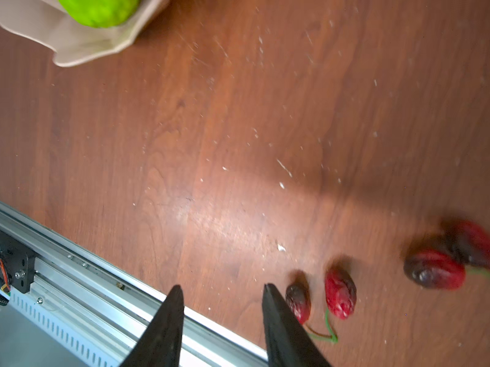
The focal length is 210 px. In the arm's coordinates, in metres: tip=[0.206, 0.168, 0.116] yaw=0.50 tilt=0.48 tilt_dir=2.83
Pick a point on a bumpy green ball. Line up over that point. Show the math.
Bumpy green ball: at (93, 13)
Where the gripper would land: (261, 219)
Gap right in the image ≈ -0.137 m
Gap up in the image ≈ 0.171 m
Image right, in the arm's axes = (cos(yaw), sin(yaw)) = (cos(0.50), sin(0.50)) = (0.878, 0.479)
Image up, in the arm's axes = (-sin(yaw), cos(yaw)) = (-0.479, 0.878)
Move = gap right * image right + gap up * image up = -0.137 * (0.878, 0.479) + 0.171 * (-0.479, 0.878) = (-0.202, 0.085) m
New position = tip + move = (0.206, 0.168) + (-0.202, 0.085) = (0.004, 0.253) m
Length of the move = sqrt((-0.202)^2 + 0.085^2) = 0.219 m
Lined up before the move (within 0.02 m)? 0.219 >= 0.02, so no
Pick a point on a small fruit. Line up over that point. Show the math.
Small fruit: at (432, 269)
Where the gripper would land: (261, 219)
Gap right in the image ≈ 0.119 m
Gap up in the image ≈ -0.012 m
Image right, in the arm's axes = (cos(yaw), sin(yaw)) = (cos(0.50), sin(0.50)) = (0.878, 0.479)
Image up, in the arm's axes = (-sin(yaw), cos(yaw)) = (-0.479, 0.878)
Move = gap right * image right + gap up * image up = 0.119 * (0.878, 0.479) + (-0.012) * (-0.479, 0.878) = (0.110, 0.046) m
New position = tip + move = (0.206, 0.168) + (0.110, 0.046) = (0.316, 0.214) m
Length of the move = sqrt(0.110^2 + 0.046^2) = 0.119 m
Lined up before the move (within 0.02 m)? 0.119 >= 0.02, so no
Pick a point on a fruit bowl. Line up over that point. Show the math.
Fruit bowl: at (38, 19)
Where the gripper would land: (261, 219)
Gap right in the image ≈ -0.218 m
Gap up in the image ≈ 0.185 m
Image right, in the arm's axes = (cos(yaw), sin(yaw)) = (cos(0.50), sin(0.50)) = (0.878, 0.479)
Image up, in the arm's axes = (-sin(yaw), cos(yaw)) = (-0.479, 0.878)
Move = gap right * image right + gap up * image up = -0.218 * (0.878, 0.479) + 0.185 * (-0.479, 0.878) = (-0.280, 0.058) m
New position = tip + move = (0.206, 0.168) + (-0.280, 0.058) = (-0.074, 0.226) m
Length of the move = sqrt((-0.280)^2 + 0.058^2) = 0.286 m
Lined up before the move (within 0.02 m)? 0.286 >= 0.02, so no
